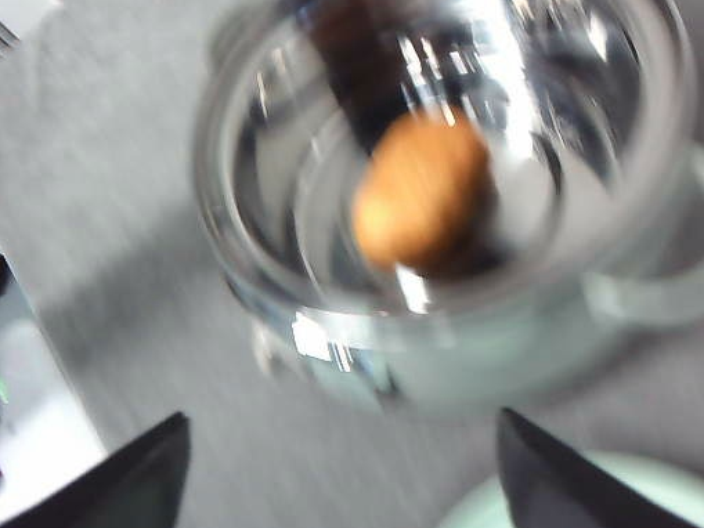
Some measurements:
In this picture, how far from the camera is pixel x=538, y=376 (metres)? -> approx. 0.299 metres
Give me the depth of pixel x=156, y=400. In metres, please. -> approx. 0.436 metres
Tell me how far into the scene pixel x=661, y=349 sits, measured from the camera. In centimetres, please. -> approx. 34.7 centimetres
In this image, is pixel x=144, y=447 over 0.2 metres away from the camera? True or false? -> false
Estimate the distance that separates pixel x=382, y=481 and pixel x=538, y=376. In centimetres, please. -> approx. 12.1 centimetres
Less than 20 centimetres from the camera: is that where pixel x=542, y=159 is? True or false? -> false
